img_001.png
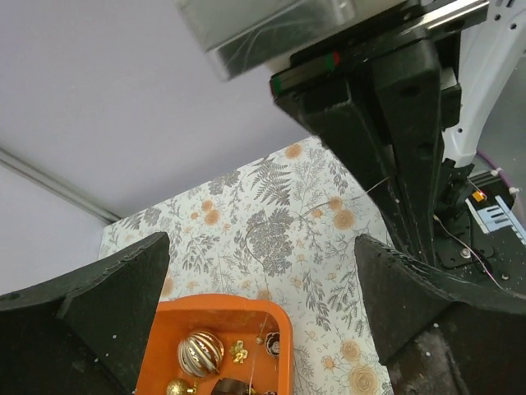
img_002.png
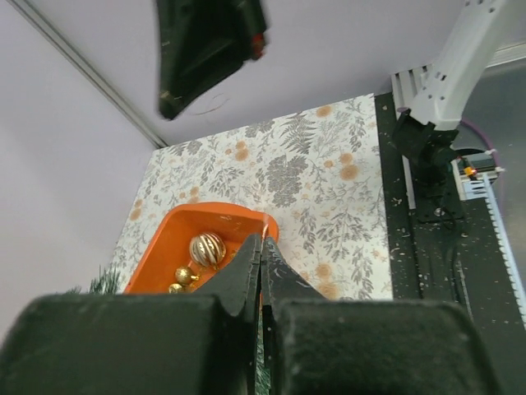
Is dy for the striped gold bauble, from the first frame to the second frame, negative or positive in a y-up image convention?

positive

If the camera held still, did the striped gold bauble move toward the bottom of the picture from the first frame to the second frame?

no

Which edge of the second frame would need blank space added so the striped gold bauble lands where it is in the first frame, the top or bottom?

top

